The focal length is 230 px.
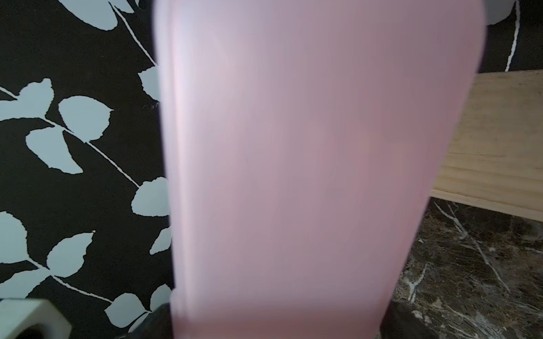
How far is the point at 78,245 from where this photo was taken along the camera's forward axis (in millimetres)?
486

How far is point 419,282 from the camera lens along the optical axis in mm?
386

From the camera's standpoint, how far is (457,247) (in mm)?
392

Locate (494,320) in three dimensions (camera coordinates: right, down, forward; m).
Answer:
(0.324, 0.204, 0.317)

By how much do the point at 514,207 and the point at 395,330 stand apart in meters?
0.238

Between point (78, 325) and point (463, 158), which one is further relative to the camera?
point (78, 325)

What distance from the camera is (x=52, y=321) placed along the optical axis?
11.1 cm

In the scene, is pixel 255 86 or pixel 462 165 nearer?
pixel 255 86

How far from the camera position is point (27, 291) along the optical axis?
0.443m

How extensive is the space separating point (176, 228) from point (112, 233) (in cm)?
57.6

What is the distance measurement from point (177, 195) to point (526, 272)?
51.3 centimetres

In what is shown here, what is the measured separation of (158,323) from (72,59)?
1.711 ft

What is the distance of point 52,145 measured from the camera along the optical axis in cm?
43.1

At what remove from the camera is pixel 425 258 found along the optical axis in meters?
0.404

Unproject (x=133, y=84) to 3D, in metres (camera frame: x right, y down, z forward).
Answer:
(-0.286, -0.164, 0.497)

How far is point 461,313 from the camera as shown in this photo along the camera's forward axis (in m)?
0.338

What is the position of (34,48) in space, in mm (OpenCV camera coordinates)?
(-384, -183, 395)

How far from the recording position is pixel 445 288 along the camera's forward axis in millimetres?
365

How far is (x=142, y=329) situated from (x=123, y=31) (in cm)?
55.2

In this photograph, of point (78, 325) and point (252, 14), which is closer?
point (252, 14)

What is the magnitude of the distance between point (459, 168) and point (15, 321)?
37.0cm

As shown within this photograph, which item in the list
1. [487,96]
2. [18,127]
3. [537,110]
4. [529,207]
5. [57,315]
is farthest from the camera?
[18,127]

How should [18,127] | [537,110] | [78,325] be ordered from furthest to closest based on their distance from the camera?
[78,325] → [18,127] → [537,110]
